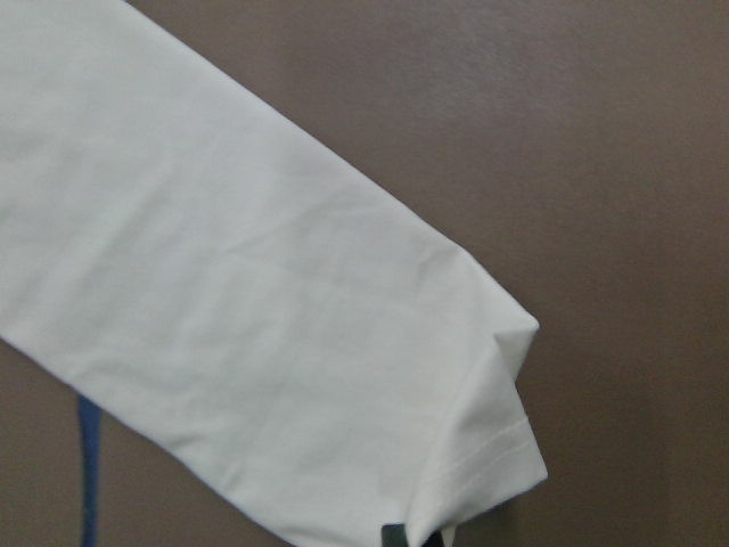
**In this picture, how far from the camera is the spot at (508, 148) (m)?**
0.216 m

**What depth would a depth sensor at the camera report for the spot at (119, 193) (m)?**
0.234 m

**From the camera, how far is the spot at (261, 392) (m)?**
0.219 m

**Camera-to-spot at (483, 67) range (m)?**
0.221 m

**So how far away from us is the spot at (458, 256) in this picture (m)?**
0.215 m

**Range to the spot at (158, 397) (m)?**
0.224 m

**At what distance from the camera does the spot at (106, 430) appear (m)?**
0.230 m

